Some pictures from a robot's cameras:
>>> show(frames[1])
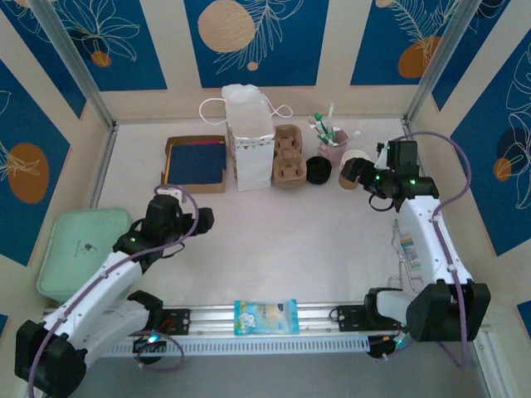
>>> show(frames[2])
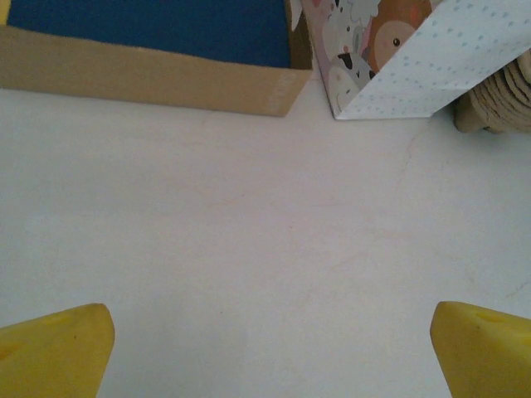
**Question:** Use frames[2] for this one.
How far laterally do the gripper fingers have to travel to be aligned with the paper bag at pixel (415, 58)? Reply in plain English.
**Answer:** The horizontal offset in the image from the tool tip to the paper bag at pixel (415, 58) is 9.9cm right.

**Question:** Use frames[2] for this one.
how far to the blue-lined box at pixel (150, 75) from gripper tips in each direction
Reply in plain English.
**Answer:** Reaching the blue-lined box at pixel (150, 75) means the fingers travel 7.6cm left, 5.3cm up and 15.1cm forward.

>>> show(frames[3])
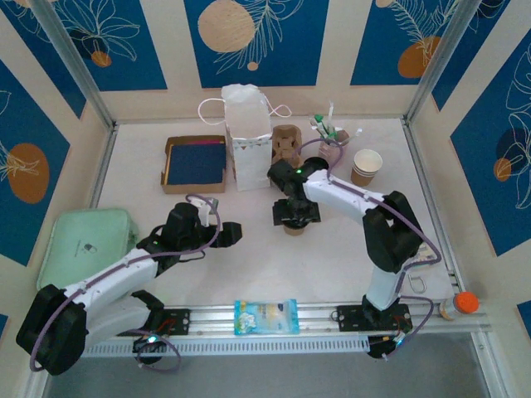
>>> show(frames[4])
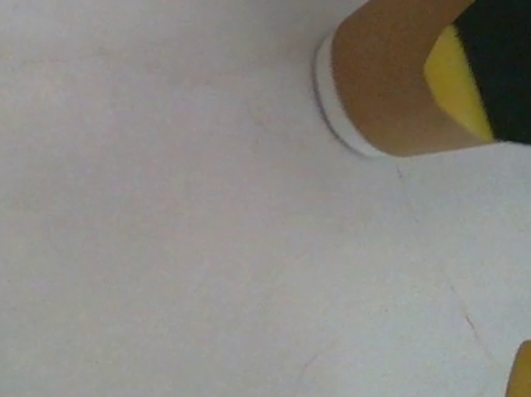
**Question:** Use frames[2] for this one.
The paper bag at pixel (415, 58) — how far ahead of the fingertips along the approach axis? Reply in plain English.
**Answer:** The forward offset of the paper bag at pixel (415, 58) from the gripper's fingertips along the approach axis is 17.1cm.

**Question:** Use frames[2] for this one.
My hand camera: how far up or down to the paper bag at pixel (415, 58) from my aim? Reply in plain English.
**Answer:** In the wrist camera image, the vertical offset of the paper bag at pixel (415, 58) from the gripper's pointing line is 6.3cm up.

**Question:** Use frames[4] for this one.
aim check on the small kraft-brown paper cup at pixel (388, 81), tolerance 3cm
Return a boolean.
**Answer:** False

